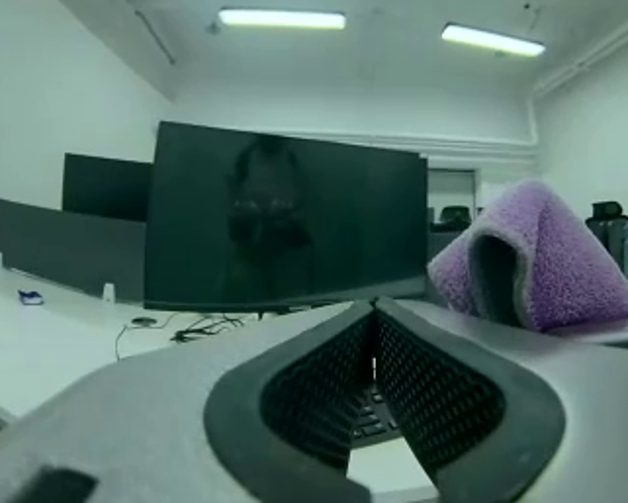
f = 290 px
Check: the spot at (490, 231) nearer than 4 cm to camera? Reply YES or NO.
NO.
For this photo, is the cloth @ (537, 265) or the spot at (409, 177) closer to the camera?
The cloth @ (537, 265).
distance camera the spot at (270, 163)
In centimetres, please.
58.2 cm.
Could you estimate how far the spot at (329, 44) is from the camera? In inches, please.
120.9 in.
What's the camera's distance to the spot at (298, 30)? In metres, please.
2.891 m.
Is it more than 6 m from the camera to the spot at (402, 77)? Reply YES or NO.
NO.
